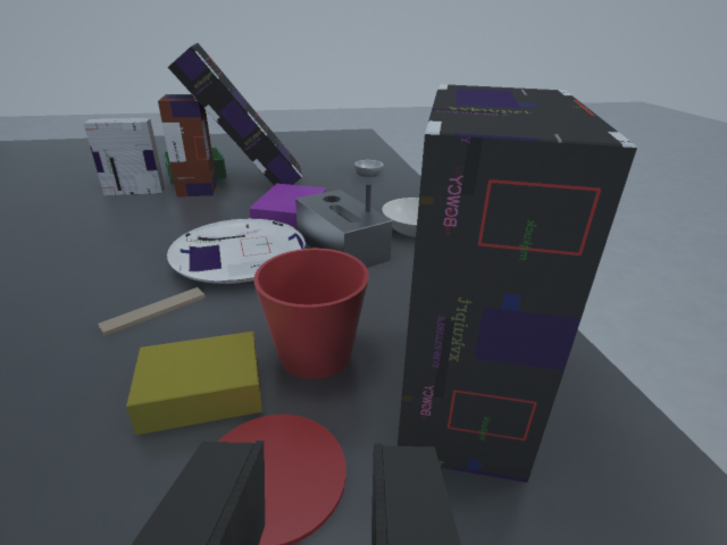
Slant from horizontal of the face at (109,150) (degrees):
90 deg
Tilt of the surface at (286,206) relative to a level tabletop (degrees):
1 deg
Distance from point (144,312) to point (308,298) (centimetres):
16 cm
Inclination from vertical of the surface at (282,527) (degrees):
90 deg
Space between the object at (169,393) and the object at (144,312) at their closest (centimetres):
7 cm
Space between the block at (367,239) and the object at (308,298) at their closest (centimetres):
9 cm
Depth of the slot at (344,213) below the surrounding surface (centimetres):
1 cm
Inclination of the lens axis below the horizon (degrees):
31 deg
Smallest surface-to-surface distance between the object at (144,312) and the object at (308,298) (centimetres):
11 cm
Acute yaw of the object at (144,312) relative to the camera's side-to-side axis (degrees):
42 deg
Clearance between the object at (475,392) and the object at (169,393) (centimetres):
10 cm
